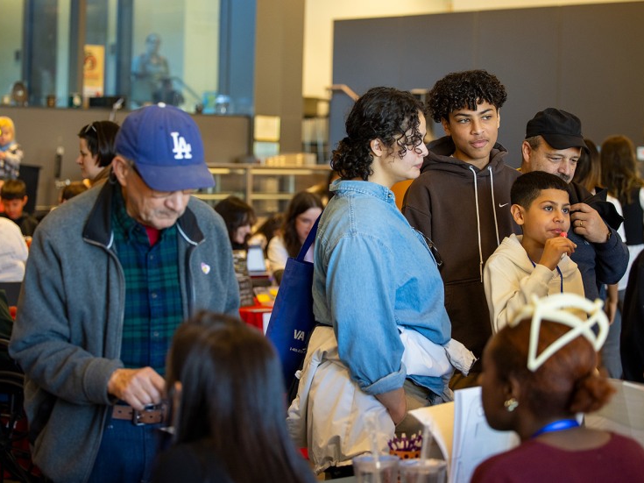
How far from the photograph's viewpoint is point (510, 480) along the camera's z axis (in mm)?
1641

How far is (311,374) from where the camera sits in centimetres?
272

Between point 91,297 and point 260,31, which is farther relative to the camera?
point 260,31

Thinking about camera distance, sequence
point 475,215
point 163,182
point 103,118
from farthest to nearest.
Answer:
point 103,118, point 475,215, point 163,182

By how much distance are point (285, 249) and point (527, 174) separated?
117 inches

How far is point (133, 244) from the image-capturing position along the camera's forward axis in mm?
2177

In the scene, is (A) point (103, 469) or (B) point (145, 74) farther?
(B) point (145, 74)

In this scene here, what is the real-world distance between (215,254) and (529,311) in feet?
2.81

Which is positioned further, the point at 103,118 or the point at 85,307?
the point at 103,118

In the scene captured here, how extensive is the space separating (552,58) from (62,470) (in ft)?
27.6

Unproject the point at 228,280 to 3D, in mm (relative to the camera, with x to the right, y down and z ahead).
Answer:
(-230, 97, 2320)

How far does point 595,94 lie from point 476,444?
7.98 m

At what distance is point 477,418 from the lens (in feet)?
6.87

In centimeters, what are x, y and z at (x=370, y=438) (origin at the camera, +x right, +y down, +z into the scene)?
(12, 48, 230)

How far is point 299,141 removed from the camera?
507 inches

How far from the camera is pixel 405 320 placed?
2669mm

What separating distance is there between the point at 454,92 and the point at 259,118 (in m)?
9.26

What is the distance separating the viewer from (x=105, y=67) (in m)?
12.0

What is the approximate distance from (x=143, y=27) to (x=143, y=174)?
10.9 meters

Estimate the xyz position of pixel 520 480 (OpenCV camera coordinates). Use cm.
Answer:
(35, 42, 164)

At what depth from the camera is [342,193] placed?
2742 millimetres

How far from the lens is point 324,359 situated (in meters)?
2.73

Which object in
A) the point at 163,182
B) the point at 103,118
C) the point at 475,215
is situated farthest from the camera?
the point at 103,118
